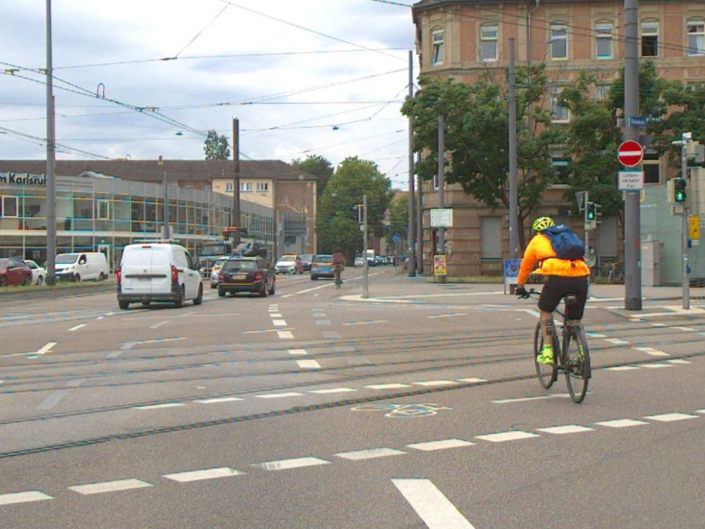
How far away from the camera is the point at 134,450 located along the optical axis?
8.83 metres

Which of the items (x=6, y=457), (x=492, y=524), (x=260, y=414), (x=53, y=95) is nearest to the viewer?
(x=492, y=524)

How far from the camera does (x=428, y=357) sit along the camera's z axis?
16.6m

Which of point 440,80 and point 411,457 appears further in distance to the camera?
point 440,80

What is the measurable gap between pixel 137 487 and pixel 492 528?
7.52 ft

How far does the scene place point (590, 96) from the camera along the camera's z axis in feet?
236

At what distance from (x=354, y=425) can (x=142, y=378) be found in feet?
14.6

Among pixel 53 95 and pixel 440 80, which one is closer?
pixel 53 95

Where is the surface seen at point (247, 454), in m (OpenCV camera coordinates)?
(-0.74, 1.28, 8.77)

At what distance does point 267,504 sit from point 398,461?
1.58 m

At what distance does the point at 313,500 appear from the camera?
737 cm

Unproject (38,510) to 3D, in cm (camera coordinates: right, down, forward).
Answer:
(-176, 131, 692)

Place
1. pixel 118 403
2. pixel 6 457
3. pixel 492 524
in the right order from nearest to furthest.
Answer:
pixel 492 524 < pixel 6 457 < pixel 118 403

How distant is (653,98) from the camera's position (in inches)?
2515

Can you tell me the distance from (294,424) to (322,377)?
12.6ft

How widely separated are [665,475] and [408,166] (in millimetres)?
65967

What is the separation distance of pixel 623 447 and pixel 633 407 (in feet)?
7.42

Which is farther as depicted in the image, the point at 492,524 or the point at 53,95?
the point at 53,95

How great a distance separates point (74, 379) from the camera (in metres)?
14.1

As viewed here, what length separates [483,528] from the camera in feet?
22.1

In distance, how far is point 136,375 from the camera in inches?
567

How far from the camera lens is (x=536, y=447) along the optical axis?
929 cm

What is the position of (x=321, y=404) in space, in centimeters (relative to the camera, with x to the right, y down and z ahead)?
(-28, 122, 1144)
